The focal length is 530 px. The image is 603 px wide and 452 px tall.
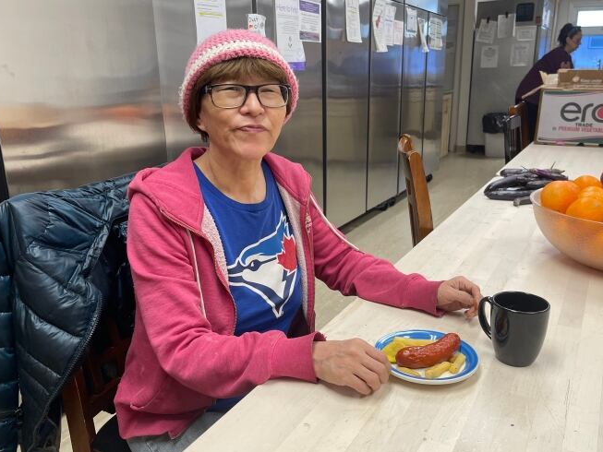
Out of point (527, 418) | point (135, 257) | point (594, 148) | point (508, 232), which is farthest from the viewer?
point (594, 148)

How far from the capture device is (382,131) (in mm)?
4502

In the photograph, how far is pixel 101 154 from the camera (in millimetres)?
2078

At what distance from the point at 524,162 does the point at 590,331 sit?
1645 mm

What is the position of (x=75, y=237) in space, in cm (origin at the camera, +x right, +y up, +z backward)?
(-43, -2, -102)

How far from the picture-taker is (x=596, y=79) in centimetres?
277

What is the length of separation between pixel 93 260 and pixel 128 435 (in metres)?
0.34

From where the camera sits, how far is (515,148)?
3.06m

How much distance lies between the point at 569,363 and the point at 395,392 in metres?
0.31

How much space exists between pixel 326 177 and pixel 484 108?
4.82 meters

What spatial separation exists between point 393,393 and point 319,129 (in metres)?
2.88

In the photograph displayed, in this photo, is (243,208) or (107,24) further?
(107,24)

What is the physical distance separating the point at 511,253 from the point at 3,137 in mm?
1595

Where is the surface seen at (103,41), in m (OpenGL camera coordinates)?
(-0.74, 0.69, -2.00)

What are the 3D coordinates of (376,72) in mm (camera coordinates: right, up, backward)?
(592, 1216, -4209)

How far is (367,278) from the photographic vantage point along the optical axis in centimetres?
119

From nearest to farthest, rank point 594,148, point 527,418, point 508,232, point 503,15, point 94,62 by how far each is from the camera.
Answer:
point 527,418, point 508,232, point 94,62, point 594,148, point 503,15

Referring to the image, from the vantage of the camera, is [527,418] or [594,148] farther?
[594,148]

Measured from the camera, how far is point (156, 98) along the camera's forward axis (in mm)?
2284

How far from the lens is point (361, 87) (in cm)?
400

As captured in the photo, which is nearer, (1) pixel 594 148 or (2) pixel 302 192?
(2) pixel 302 192

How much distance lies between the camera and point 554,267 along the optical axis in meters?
1.28

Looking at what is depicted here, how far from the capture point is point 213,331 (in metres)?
1.04
